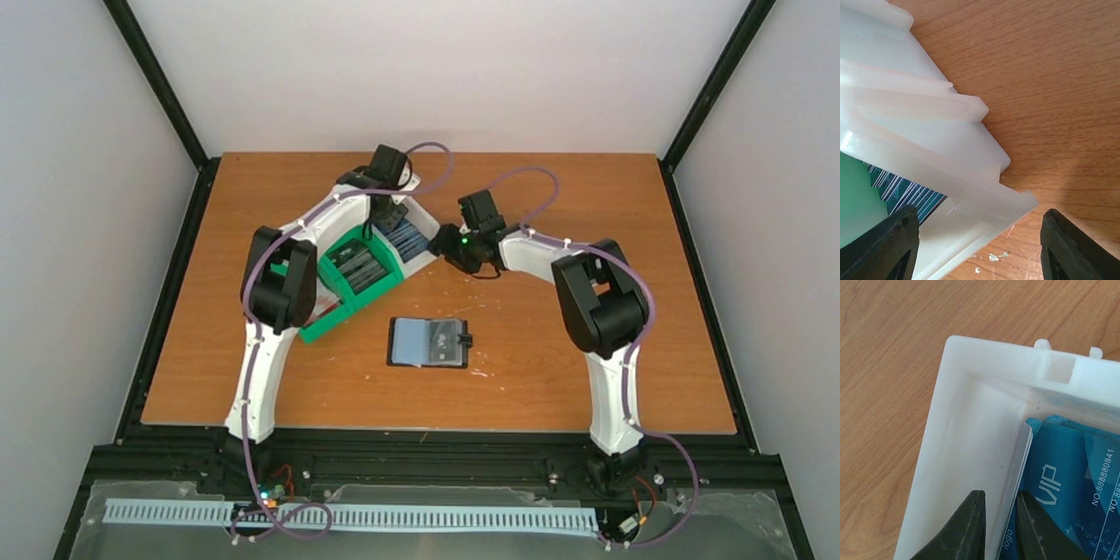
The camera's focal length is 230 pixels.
Estimate depth: the end blue card at pixel [1068, 496]. Report lengths in inches. Roughly is fine. Use a full sentence.
Looking through the camera, the end blue card at pixel [1068, 496] is about 4 in away.
Tell me the distance between the spot at [1007, 326] and the end blue card at pixel [1068, 496]. Report lengths in inches. Roughly is fine. Use a full sentence.
A straight line from the spot at [1007, 326] to the end blue card at pixel [1068, 496] would be 4 in long.
Give the range difference of the spot at [1007, 326] relative to the spot at [1019, 479]. Report lengths in inches. Roughly is fine. Use a full sentence.
Taking the spot at [1019, 479] as the reference, the spot at [1007, 326] is farther away by 1 in.
Which is at a greater distance from the camera, the spot at [900, 468] or the spot at [976, 371]? Use a full sentence.
In terms of distance to the camera, between the spot at [900, 468] and the spot at [976, 371] the larger belongs to the spot at [900, 468].
